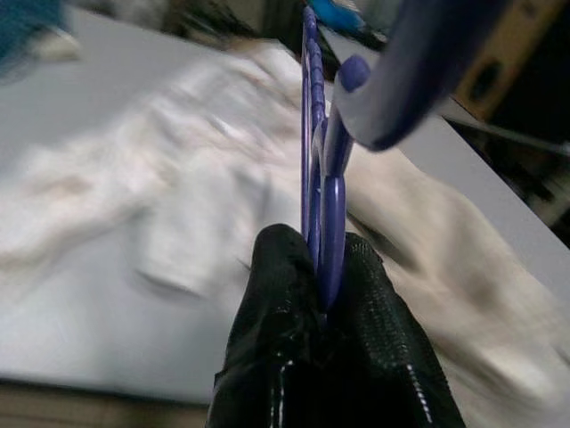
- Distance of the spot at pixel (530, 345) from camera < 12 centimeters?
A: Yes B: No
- B
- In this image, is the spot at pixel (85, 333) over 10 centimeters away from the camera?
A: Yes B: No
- A
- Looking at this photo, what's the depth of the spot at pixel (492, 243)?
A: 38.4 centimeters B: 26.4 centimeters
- B
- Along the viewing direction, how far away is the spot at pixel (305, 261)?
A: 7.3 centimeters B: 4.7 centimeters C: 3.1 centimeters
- A
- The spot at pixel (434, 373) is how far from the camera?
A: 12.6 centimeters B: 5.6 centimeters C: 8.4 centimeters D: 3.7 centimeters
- B
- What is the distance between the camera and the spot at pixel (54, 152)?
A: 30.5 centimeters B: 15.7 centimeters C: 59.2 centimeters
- A
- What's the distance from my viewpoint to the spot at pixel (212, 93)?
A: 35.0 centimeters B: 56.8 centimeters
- A
